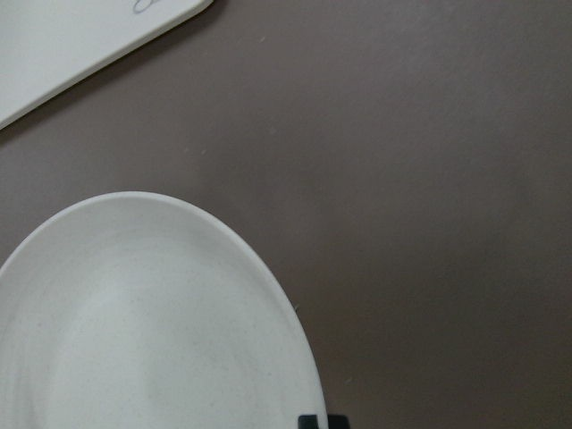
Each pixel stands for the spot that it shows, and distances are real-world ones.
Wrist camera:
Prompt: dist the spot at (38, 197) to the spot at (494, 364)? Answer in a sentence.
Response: A string stretched from the spot at (38, 197) to the spot at (494, 364) would measure 0.342 meters.

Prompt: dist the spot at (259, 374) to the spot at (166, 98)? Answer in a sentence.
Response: A string stretched from the spot at (259, 374) to the spot at (166, 98) would measure 0.205 meters.

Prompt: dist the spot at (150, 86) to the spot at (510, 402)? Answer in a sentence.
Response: A string stretched from the spot at (150, 86) to the spot at (510, 402) would measure 0.301 meters.

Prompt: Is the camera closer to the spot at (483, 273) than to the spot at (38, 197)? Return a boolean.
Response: True

